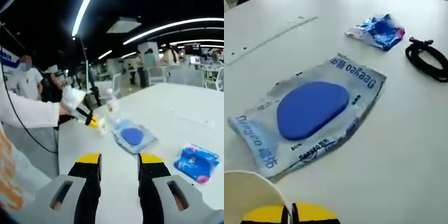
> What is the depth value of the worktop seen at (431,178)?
Around 18.1 cm.
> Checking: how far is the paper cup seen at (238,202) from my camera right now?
The camera is 9.6 cm from the paper cup seen at (238,202).
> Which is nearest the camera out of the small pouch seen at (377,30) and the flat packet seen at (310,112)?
I'd say the flat packet.
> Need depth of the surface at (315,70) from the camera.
It's about 27.5 cm away.
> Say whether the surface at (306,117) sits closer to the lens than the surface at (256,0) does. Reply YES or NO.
YES
